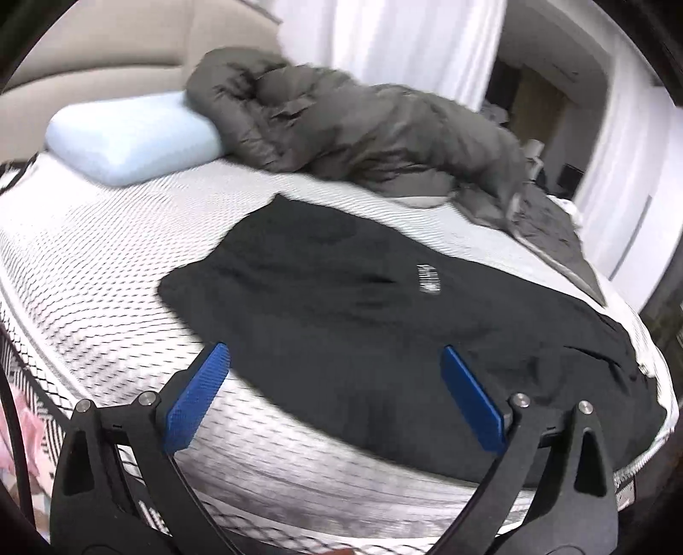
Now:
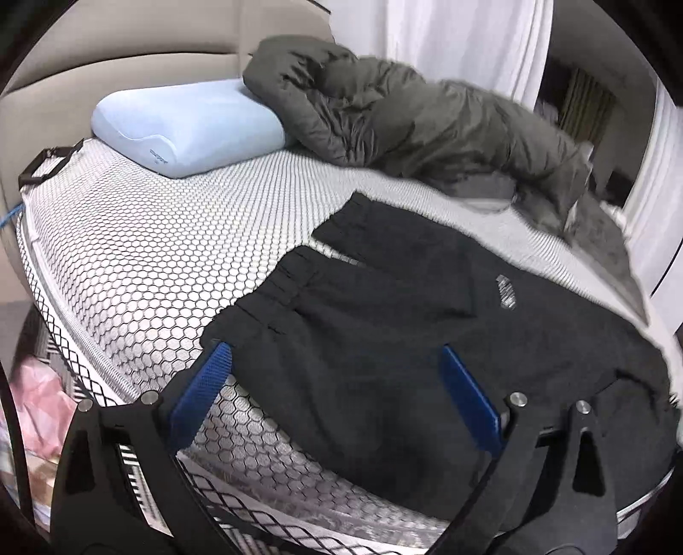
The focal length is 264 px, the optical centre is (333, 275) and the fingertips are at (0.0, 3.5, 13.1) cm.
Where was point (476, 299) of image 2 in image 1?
[395, 285]
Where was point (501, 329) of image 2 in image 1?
[429, 312]
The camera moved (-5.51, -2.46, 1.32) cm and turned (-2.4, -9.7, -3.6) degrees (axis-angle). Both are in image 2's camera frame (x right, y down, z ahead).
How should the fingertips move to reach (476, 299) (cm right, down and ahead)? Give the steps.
Same point in image 1: (395, 285)
Lens distortion: too large to triangulate
Depth by eye ~ 30.5 cm
Right of the camera ~ 18.5 cm
Down from the camera ~ 3.1 cm
Offset = (right, down, depth) - fingertips = (18.5, 3.1, 30.5) - (0.0, 3.5, 13.1) = (18.5, -0.4, 17.4) cm
Between the fingers? no
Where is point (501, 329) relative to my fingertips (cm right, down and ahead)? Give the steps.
Same point in image 1: (429, 312)
Lens distortion: too large to triangulate
Depth by eye ~ 26.9 cm
Right of the camera ~ 20.5 cm
Down from the camera ~ 6.7 cm
Offset = (right, down, depth) - fingertips = (20.5, 6.7, 26.9) - (0.0, 3.5, 13.1) = (20.5, 3.2, 13.8) cm
Between the fingers? no
